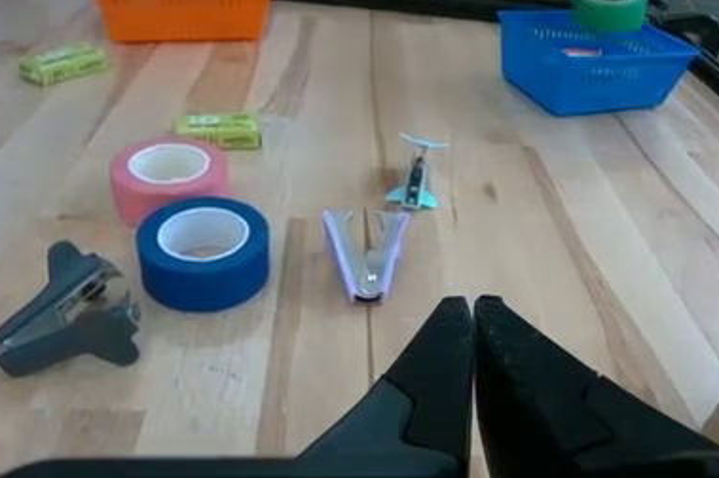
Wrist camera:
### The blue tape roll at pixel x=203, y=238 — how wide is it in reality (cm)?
About 5.6 centimeters.

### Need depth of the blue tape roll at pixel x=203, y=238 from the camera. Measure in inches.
11.7 inches or so.

